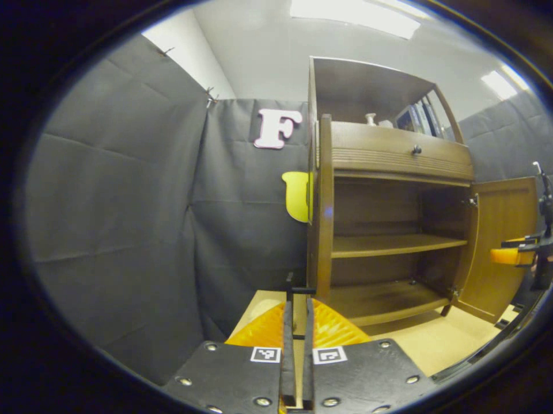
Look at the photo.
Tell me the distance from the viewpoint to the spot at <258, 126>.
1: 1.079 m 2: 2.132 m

1

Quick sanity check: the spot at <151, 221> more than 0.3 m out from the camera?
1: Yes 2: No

1

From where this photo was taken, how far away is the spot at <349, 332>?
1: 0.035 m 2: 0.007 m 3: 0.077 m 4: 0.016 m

3

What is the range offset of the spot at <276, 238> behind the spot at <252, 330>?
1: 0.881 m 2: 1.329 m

1

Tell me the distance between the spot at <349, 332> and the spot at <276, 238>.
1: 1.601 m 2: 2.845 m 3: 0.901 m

3

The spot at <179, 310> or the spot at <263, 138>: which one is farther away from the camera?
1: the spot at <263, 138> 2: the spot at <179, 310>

1

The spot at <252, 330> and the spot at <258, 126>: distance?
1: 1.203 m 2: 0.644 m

1

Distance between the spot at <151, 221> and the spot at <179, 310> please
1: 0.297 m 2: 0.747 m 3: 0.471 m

3

